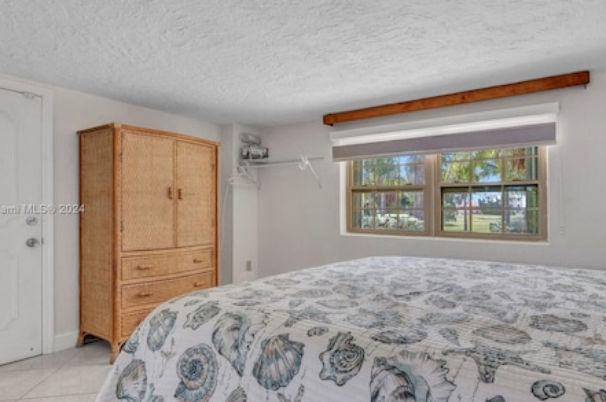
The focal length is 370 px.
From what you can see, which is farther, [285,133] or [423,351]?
[285,133]

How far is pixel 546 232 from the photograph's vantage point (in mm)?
2721

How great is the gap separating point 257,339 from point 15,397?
2.10 m

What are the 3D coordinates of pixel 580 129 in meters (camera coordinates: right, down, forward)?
(2.09, -0.54, 2.52)

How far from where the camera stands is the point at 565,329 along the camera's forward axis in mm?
1040

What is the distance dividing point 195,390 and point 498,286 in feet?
4.60

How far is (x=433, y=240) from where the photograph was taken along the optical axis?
323 cm

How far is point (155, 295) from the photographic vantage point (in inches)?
125

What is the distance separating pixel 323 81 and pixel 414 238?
1.64 meters

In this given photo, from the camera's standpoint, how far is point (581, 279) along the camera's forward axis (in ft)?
5.79

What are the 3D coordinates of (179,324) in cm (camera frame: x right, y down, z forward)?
(-44, 46, 141)

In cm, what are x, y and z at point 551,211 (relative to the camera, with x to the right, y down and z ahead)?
(196, 9, 265)

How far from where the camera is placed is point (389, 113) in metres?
3.40

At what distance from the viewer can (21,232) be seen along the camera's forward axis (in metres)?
3.05

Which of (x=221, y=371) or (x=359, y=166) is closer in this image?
(x=221, y=371)

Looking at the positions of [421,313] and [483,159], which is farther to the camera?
[483,159]

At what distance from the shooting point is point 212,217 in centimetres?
366

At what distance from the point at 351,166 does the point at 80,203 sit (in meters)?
2.48

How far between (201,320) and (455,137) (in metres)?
2.58

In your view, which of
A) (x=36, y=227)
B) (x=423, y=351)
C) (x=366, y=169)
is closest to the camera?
(x=423, y=351)

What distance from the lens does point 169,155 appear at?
3.31 m

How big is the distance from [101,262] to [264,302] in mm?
2168

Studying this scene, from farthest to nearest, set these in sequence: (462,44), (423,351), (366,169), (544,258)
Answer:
(366,169), (544,258), (462,44), (423,351)
